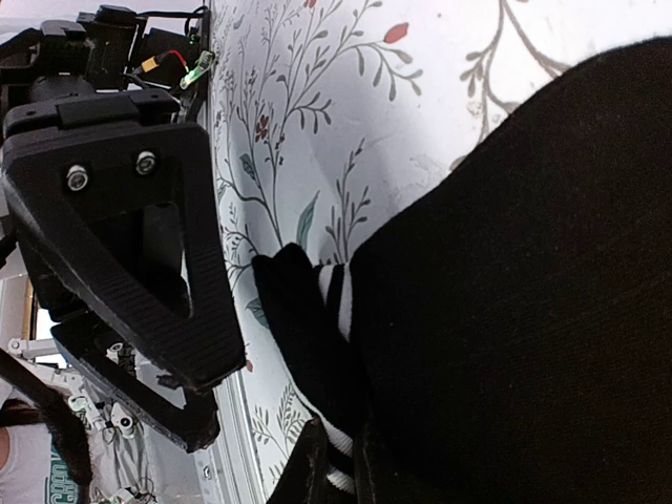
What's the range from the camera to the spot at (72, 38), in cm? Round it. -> 15
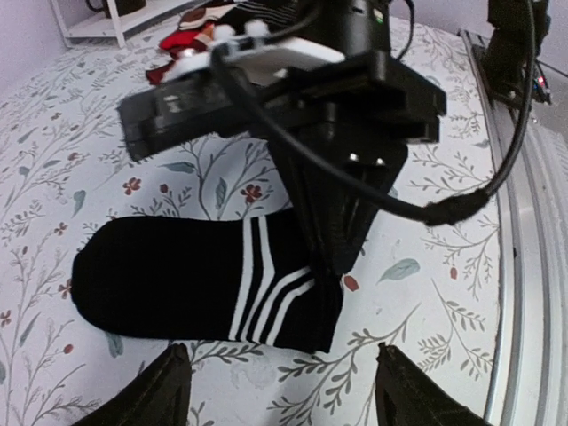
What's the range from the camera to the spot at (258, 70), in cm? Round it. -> 12
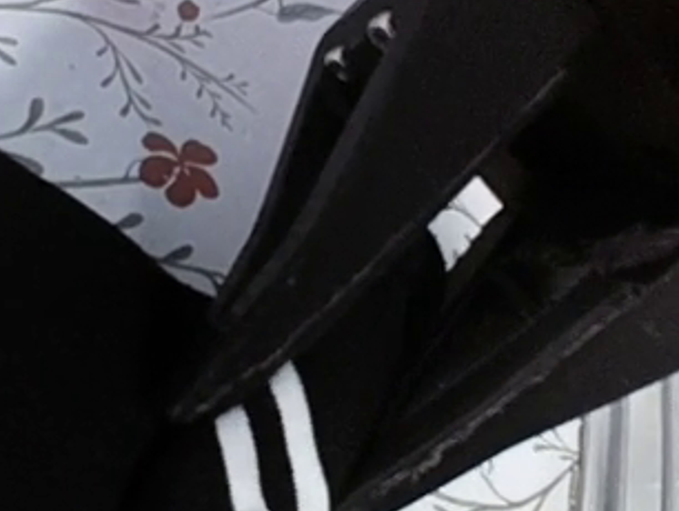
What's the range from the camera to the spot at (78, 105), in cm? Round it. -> 13
